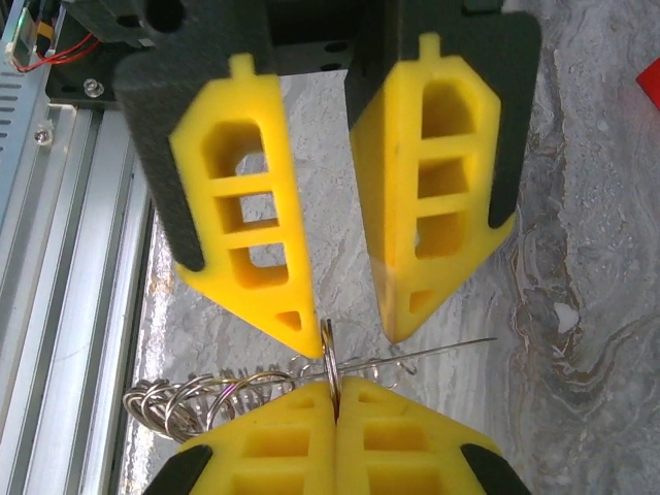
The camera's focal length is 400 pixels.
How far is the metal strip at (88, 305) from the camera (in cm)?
25.2
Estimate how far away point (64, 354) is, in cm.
24.7
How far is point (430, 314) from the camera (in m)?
0.09
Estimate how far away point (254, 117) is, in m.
0.07
